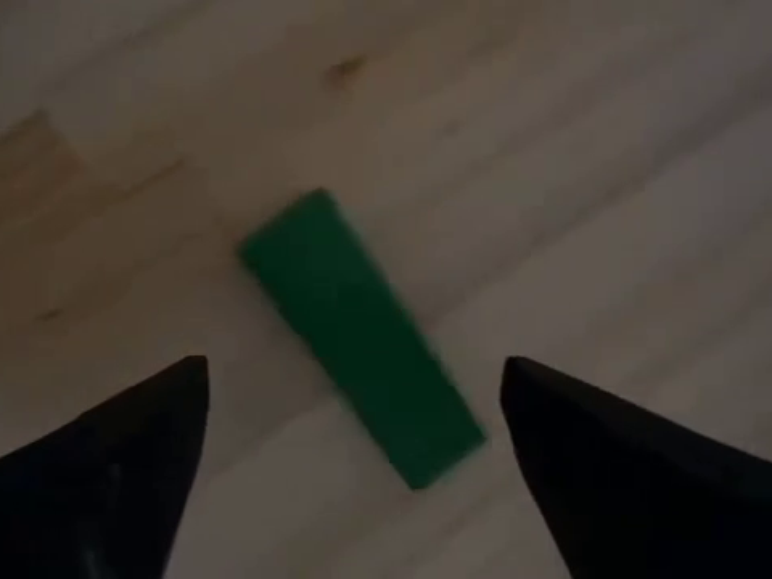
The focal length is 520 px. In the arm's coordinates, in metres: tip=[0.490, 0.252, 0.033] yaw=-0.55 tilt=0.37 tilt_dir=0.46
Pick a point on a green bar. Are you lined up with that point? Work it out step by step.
Green bar: pixel (357, 362)
Going straight down, the gripper lands at: (340, 368)
Error right in the picture ≈ 0.004 m
Error up in the picture ≈ 0.001 m
Picture right, in the arm's axes = (cos(yaw), sin(yaw)) = (cos(-0.55), sin(-0.55)) = (0.853, -0.523)
Picture up, in the arm's axes = (-sin(yaw), cos(yaw)) = (0.523, 0.853)
Move = error right × picture right + error up × picture up = 0.004 × (0.853, -0.523) + 0.001 × (0.523, 0.853) = (0.004, -0.001) m
Goal = tip + move = (0.490, 0.252) + (0.004, -0.001) = (0.494, 0.251) m
Distance to move = √(0.004² + (-0.001)²) = 0.004 m
Lined up (within 0.02 m)? 0.004 < 0.02, so yes
